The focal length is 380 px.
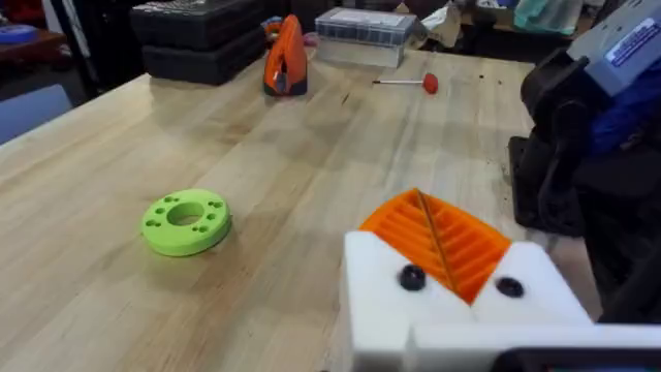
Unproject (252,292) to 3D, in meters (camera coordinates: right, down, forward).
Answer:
(-0.068, 0.094, 0.344)

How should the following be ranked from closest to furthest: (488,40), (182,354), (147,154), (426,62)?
(182,354)
(147,154)
(426,62)
(488,40)

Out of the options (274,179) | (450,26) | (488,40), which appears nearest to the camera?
(274,179)

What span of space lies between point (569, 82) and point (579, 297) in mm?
203

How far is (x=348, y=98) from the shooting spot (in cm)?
68.8

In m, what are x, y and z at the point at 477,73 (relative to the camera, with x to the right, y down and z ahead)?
(0.320, -0.247, 0.802)

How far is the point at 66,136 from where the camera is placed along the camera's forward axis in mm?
561

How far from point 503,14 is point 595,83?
1.005m

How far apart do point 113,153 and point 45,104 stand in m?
1.115

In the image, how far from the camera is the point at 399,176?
49.5 cm

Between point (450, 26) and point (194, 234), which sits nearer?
point (194, 234)

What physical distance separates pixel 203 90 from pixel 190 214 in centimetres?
36.8

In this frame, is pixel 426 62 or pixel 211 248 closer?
pixel 211 248

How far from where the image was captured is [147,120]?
60.8 centimetres

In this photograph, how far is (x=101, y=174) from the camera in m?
0.488

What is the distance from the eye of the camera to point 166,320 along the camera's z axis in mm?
319

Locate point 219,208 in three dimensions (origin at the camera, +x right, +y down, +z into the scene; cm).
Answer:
(-11.6, 2.0, 40.5)

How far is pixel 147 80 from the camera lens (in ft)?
2.437

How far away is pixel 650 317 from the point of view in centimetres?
24.6

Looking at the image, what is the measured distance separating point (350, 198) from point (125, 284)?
252 mm

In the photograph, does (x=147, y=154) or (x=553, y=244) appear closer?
(x=553, y=244)

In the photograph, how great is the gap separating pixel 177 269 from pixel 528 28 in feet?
4.181

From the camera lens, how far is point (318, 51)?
850 millimetres
